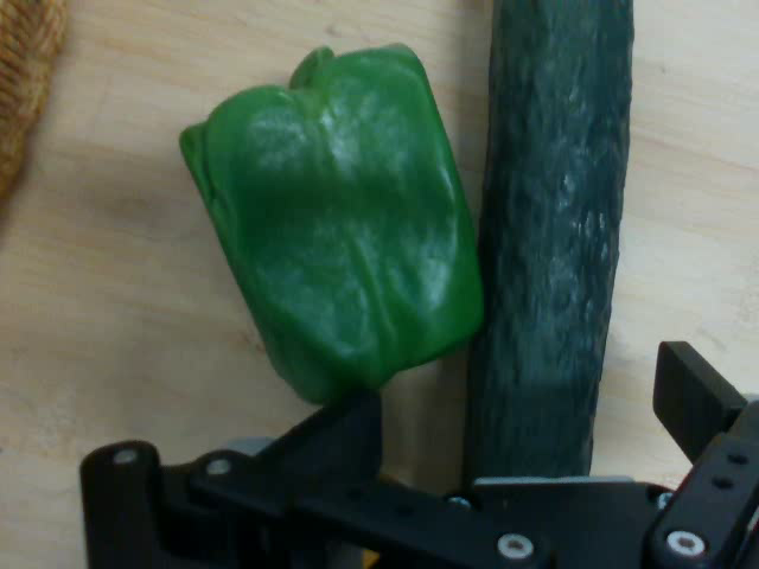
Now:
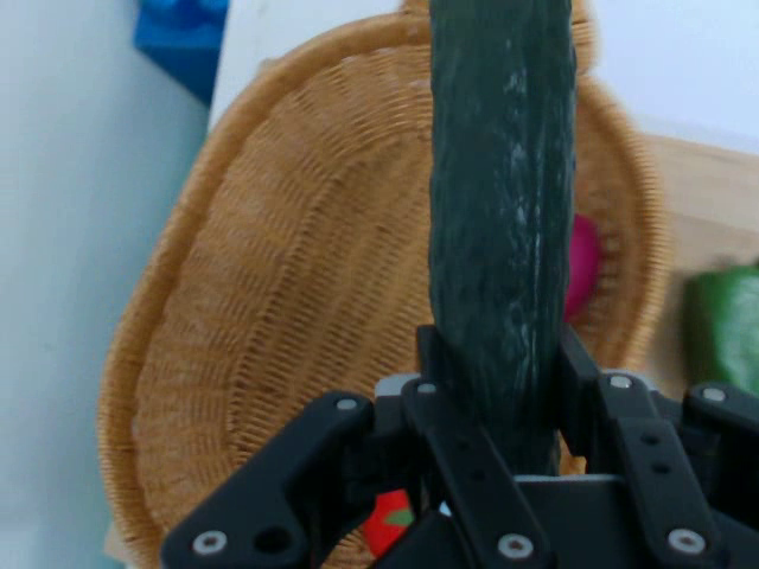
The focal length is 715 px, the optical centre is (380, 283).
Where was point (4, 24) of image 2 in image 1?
out of view
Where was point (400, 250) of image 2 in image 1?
out of view
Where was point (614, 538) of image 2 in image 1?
on the gripper
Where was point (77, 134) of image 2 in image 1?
out of view
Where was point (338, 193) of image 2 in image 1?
out of view
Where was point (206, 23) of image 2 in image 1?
out of view
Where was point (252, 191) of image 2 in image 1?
out of view
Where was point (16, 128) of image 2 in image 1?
out of view
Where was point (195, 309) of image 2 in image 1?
out of view
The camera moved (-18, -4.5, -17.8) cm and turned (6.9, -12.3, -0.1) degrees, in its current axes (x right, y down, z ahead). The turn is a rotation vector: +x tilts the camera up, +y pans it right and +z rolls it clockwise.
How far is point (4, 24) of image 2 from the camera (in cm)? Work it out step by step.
Same point in image 1: out of view, so can't triangulate
Depth by eye ~ 55.6 cm
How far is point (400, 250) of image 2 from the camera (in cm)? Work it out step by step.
Same point in image 1: out of view, so can't triangulate
Depth by eye ~ 45.2 cm
